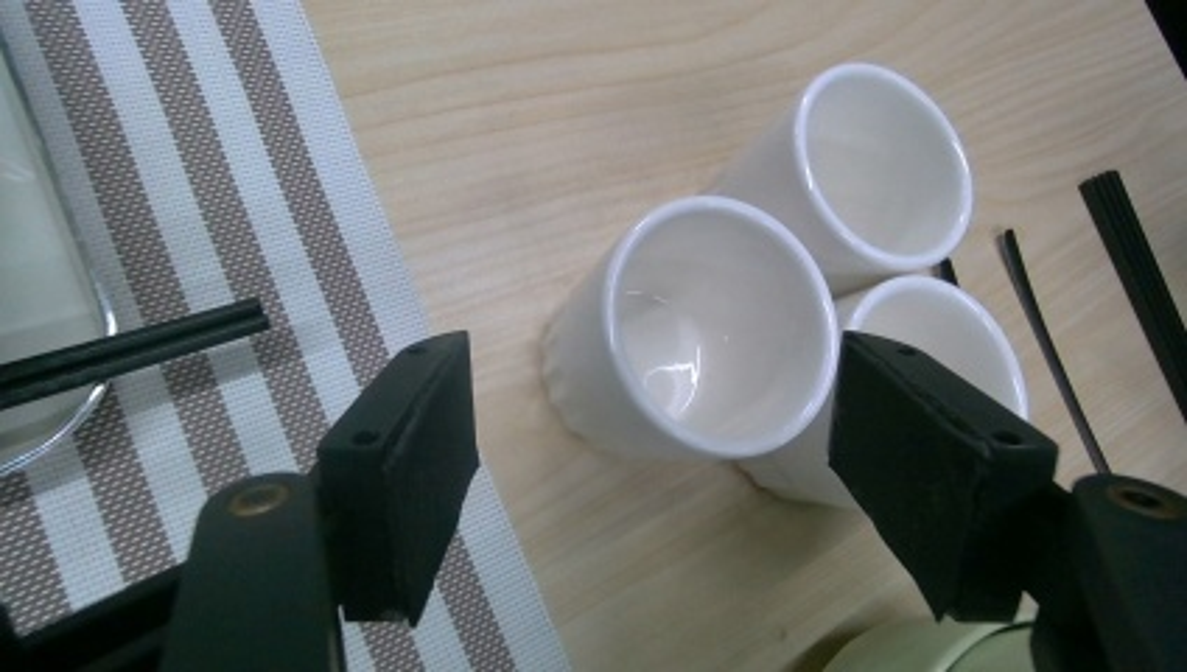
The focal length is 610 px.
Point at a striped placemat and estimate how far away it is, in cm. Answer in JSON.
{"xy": [225, 203], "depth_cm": 17.8}
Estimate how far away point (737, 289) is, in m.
0.18
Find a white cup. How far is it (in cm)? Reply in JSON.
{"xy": [690, 340], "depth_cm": 21.2}
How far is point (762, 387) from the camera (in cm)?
16.7
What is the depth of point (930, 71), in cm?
29.0
